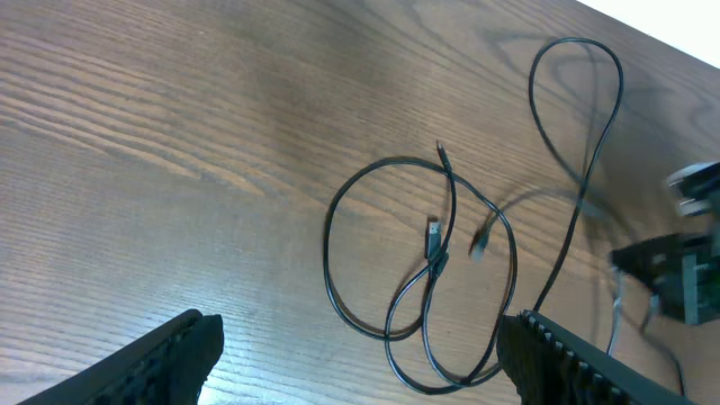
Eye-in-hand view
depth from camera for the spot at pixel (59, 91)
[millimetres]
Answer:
Roughly 310 millimetres.
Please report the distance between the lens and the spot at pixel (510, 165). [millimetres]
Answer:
424 millimetres or so.
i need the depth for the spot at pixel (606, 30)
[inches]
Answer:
Around 19.0 inches.
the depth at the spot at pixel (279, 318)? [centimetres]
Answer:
34.2 centimetres from the camera.
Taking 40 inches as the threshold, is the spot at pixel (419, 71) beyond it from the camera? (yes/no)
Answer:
no
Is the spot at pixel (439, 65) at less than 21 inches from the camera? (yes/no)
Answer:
yes
